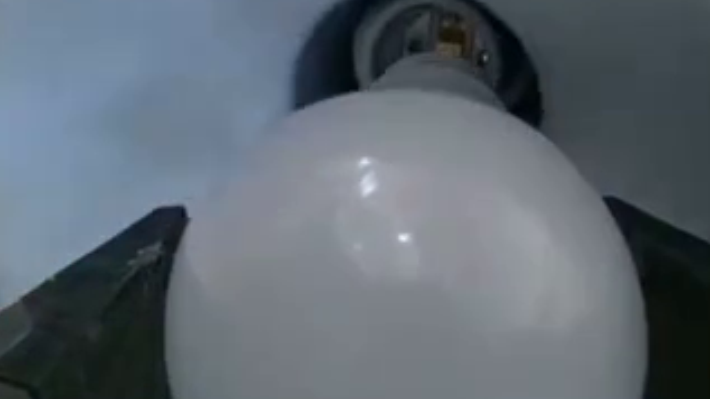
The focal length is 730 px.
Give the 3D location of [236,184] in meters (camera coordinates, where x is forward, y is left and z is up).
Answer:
(0.088, 0.015, 0.002)

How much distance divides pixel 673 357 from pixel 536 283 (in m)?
0.019

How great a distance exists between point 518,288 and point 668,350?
2.0cm

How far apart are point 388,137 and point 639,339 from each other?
0.119 ft

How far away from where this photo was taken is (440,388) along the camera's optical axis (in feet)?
0.265

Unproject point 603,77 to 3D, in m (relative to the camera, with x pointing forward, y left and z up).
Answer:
(0.128, -0.044, 0.022)

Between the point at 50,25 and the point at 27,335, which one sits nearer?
the point at 27,335

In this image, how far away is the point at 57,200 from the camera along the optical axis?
0.144 meters

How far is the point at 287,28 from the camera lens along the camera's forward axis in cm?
15.7

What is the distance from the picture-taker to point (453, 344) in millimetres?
80

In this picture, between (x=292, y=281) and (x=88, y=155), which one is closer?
(x=292, y=281)

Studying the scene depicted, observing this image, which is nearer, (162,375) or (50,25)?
(162,375)

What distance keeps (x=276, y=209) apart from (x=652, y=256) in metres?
0.045

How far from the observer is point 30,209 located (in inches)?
5.50

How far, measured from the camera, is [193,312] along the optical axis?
8.6 centimetres

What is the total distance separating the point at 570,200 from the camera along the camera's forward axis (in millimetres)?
85

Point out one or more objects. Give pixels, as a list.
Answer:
- white-lined shade [157,119]
- socket [415,48]

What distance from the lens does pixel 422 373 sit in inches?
3.18
